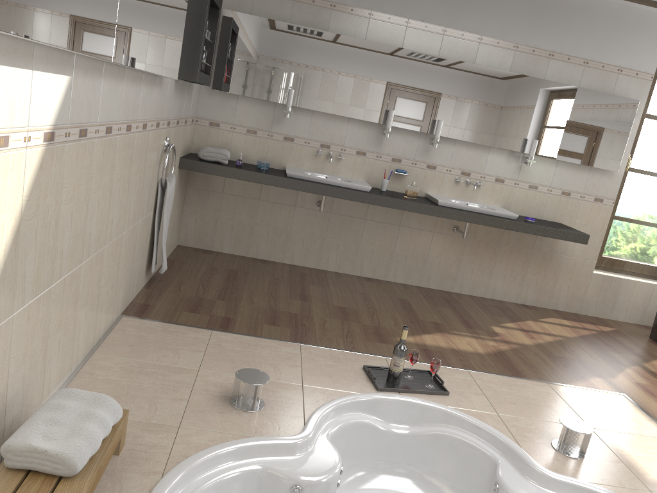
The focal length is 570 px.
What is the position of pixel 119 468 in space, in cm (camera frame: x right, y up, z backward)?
(-70, -74, -190)

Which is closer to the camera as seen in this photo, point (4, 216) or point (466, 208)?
point (4, 216)

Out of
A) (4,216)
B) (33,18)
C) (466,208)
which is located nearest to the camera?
(33,18)

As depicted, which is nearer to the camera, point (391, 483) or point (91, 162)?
point (91, 162)

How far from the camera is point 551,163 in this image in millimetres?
4832

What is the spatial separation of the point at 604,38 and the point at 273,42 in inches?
105

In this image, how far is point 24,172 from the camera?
1.63 meters

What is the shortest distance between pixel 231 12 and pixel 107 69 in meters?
2.38

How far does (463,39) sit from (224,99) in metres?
1.97

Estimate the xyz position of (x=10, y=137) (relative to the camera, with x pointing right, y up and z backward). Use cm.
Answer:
(-85, 29, -151)

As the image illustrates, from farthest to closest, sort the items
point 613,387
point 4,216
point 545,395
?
point 613,387 > point 545,395 > point 4,216

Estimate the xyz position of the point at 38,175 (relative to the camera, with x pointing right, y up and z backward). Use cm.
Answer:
(-88, 22, -173)

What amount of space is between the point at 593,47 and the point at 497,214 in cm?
160

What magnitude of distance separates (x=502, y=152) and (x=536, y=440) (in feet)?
9.02

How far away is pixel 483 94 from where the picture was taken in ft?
15.0

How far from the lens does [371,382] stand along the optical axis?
115 inches

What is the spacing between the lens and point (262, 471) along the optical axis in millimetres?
2147

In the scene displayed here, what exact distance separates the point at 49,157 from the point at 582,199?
4.40m

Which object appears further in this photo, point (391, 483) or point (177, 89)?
point (177, 89)

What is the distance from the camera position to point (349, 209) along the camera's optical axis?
4.81 metres

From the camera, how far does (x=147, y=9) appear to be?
230 centimetres

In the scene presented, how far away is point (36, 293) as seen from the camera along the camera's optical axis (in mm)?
1884

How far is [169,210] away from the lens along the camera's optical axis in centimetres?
368
